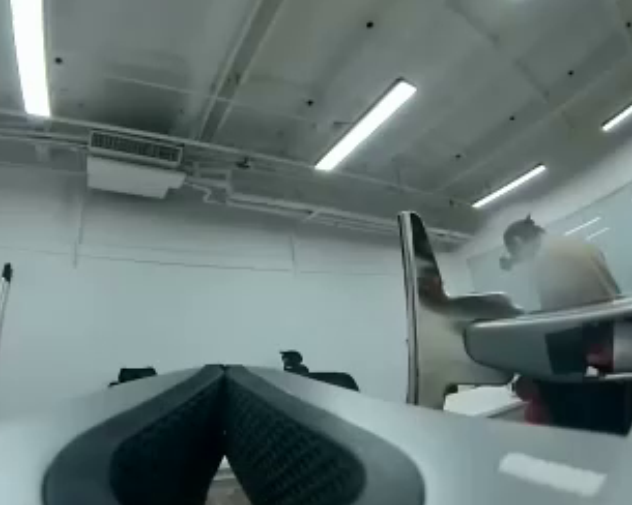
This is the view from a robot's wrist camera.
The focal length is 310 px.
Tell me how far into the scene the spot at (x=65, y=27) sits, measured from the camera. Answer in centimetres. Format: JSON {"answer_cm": 50.7}
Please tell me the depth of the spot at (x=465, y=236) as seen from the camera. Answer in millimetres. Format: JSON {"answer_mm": 2072}
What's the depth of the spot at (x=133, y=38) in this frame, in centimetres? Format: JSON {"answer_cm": 62.3}
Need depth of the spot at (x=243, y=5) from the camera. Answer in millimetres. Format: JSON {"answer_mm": 653}
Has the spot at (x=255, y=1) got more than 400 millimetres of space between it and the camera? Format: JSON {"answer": true}
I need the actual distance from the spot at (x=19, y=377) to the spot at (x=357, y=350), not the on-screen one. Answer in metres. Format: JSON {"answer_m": 1.354}
